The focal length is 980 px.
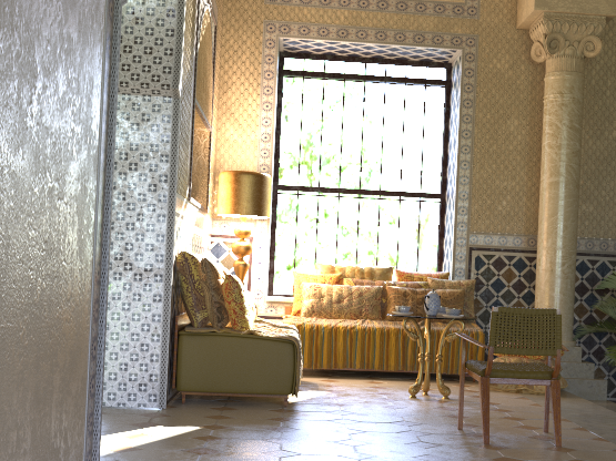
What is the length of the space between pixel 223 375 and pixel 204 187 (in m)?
4.16

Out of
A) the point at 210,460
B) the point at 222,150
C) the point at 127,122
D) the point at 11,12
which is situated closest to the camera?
the point at 11,12

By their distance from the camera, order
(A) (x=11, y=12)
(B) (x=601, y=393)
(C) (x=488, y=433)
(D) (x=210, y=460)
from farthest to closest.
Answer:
1. (B) (x=601, y=393)
2. (C) (x=488, y=433)
3. (D) (x=210, y=460)
4. (A) (x=11, y=12)

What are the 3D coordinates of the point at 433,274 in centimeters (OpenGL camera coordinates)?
(190, -67, -1480)

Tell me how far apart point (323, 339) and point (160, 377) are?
408 cm

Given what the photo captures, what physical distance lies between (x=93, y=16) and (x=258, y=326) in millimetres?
5974

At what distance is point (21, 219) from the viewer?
448cm

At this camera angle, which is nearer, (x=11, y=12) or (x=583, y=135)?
(x=11, y=12)

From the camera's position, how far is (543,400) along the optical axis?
1176cm

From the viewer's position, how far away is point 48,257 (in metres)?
4.99

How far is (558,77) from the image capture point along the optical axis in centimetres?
1418

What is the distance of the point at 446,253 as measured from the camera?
50.9 ft

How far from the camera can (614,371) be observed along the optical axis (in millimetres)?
14895

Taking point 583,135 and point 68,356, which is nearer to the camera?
point 68,356

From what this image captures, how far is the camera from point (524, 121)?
15.0m

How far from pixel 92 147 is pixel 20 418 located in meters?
1.93

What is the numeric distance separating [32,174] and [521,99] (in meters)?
11.5

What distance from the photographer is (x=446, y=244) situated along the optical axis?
15.6m

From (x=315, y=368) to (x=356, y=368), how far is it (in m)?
0.57

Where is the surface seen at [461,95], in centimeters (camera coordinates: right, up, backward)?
(235, 207, -1504)

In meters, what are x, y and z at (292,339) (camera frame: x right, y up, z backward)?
(-0.16, -1.14, -10.21)

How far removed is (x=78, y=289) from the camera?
5718mm

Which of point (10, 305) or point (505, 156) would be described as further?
point (505, 156)
